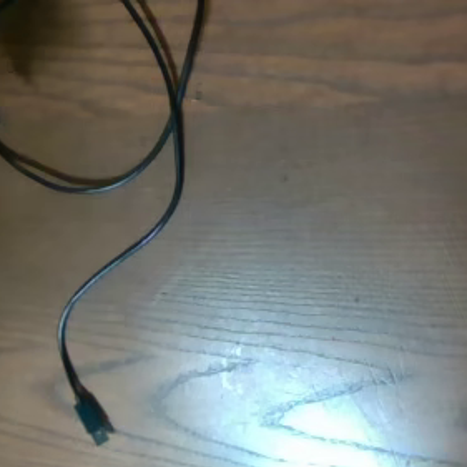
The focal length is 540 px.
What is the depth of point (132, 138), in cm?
38.4
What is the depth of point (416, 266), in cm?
35.4
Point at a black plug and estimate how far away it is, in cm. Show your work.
Location: (88, 408)
Edges: (76, 389), (106, 439)
Size in the image = sqrt((106 - 76)**2 + (439 - 389)**2) = 58 px
Actual size ~ 4.8 cm
Distance = focal length * actual size / size in the image = 540 * 4.8 / 58 = 44.7 cm
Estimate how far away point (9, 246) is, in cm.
43.2
